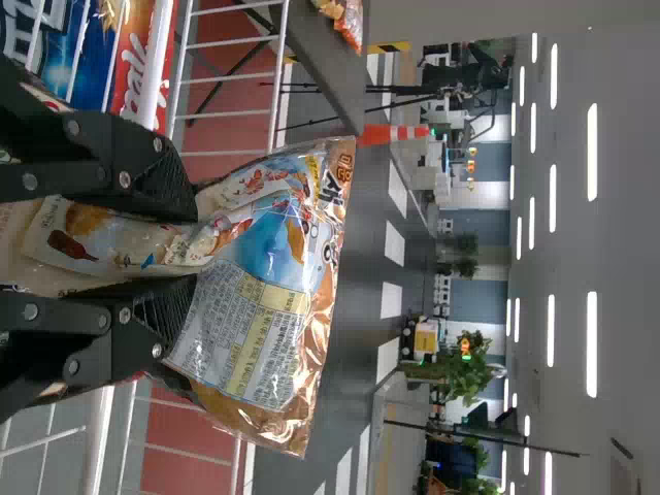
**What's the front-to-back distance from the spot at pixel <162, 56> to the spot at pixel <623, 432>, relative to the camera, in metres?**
3.30 meters

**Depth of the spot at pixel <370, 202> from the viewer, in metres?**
4.63 meters

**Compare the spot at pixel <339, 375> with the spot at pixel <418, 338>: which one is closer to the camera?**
The spot at pixel <339, 375>

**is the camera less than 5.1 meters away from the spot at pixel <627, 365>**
Yep

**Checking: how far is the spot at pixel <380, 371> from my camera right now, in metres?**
5.28 meters

